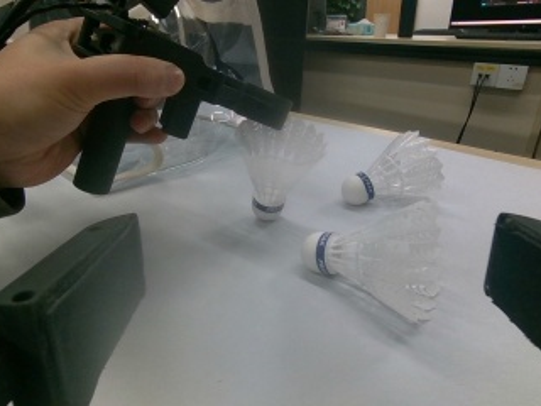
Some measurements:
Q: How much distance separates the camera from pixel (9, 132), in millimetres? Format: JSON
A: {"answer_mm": 186}
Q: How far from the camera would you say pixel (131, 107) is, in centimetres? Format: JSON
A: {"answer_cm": 23.0}
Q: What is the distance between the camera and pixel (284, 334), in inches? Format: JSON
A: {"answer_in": 7.4}
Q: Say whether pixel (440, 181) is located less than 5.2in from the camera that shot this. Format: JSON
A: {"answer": false}
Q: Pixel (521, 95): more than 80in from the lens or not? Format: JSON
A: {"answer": false}
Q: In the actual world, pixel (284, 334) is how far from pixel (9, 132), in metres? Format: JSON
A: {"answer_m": 0.172}
